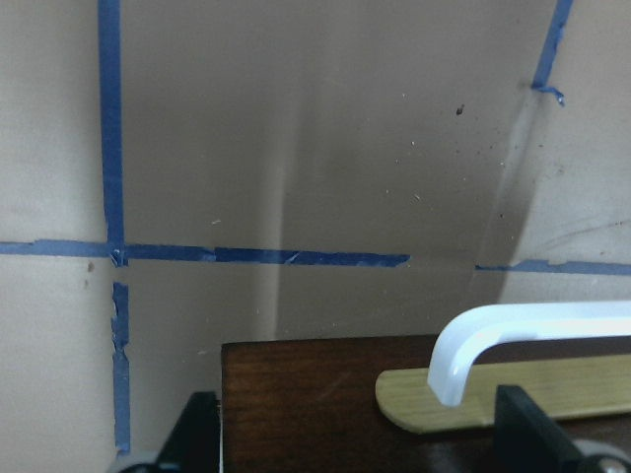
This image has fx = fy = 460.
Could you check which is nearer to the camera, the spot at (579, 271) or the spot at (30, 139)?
the spot at (30, 139)
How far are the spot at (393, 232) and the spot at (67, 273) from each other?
about 20.1 centimetres
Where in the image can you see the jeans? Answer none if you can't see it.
none
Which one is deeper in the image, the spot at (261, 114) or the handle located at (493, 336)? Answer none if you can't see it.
the spot at (261, 114)
